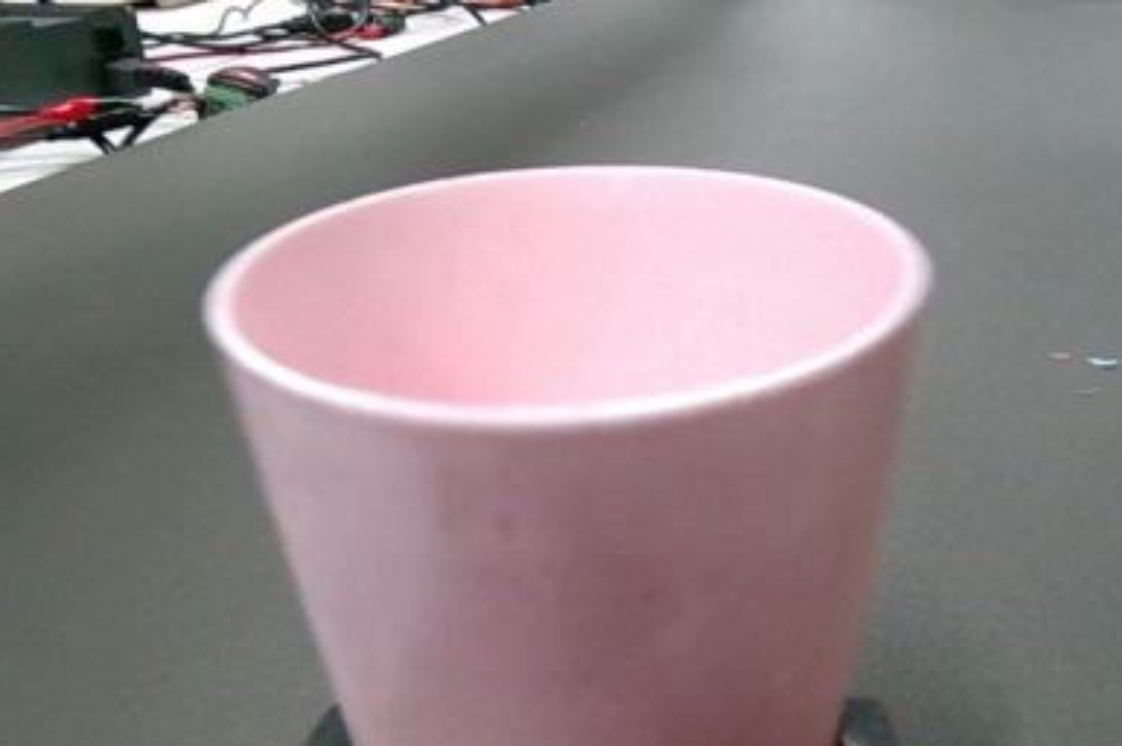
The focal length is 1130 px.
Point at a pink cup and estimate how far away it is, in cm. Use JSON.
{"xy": [572, 412], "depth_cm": 9.0}
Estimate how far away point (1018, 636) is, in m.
0.193
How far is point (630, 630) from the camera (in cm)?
10.1
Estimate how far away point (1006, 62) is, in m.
0.724
